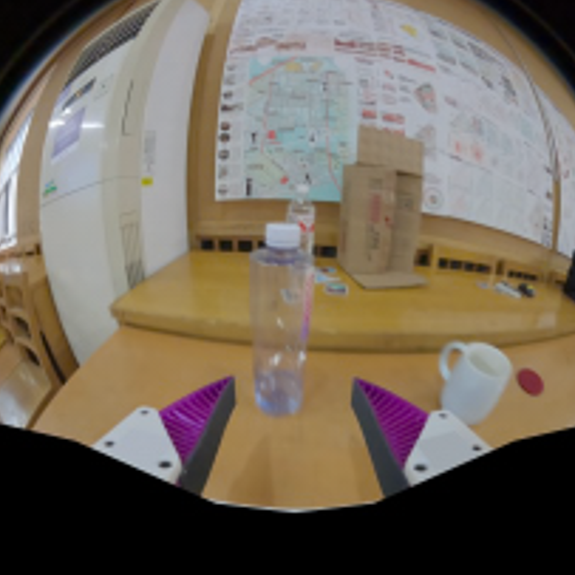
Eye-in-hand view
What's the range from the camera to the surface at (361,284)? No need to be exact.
59 centimeters.

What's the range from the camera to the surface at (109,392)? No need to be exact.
28 centimeters.

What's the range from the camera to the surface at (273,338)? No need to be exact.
25 centimeters.

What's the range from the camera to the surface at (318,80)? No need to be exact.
63 centimeters.

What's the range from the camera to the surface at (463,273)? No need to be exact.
74 centimeters.

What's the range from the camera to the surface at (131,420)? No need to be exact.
8 centimeters.

